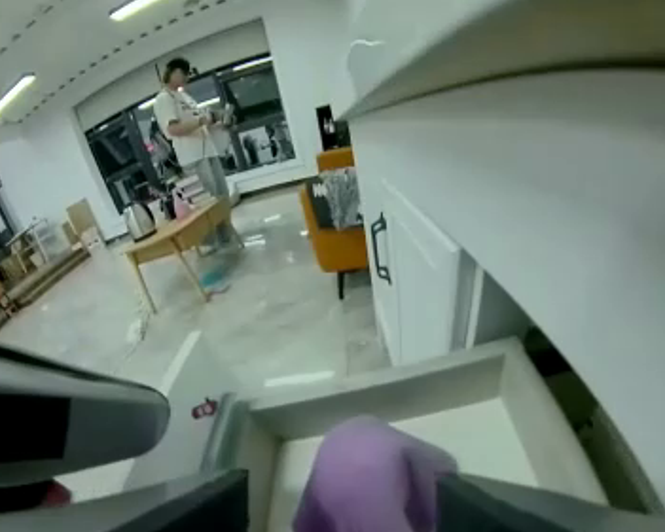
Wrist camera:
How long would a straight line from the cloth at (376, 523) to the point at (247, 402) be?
roughly 14.4 cm
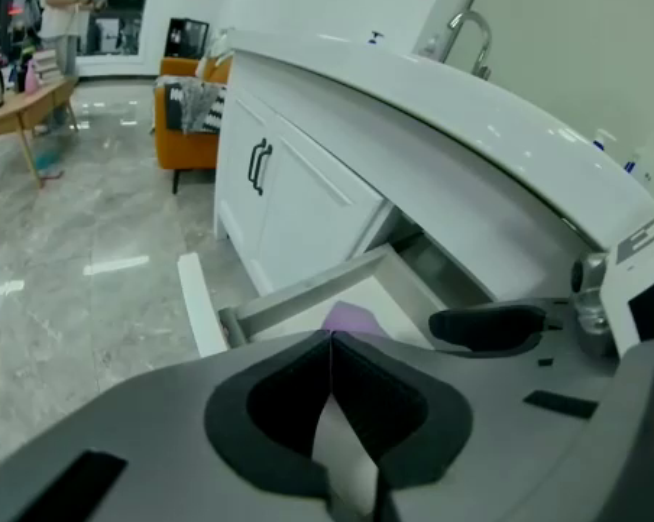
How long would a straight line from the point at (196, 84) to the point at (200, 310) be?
roughly 102.0 cm
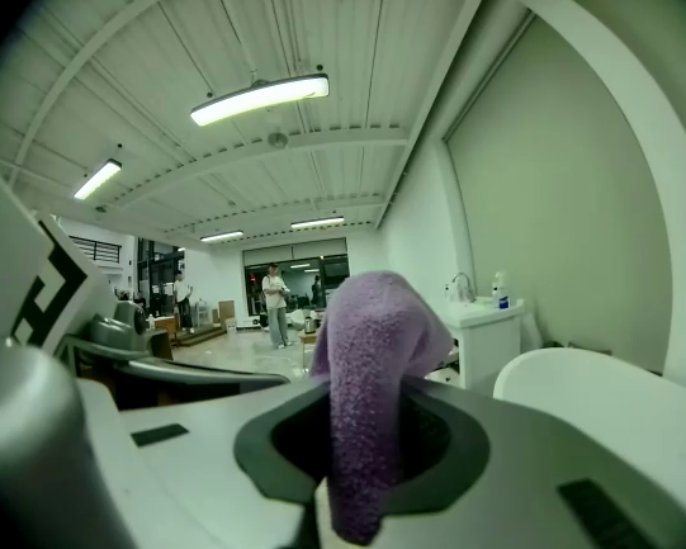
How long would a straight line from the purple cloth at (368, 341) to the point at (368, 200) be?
roughly 405.4 cm
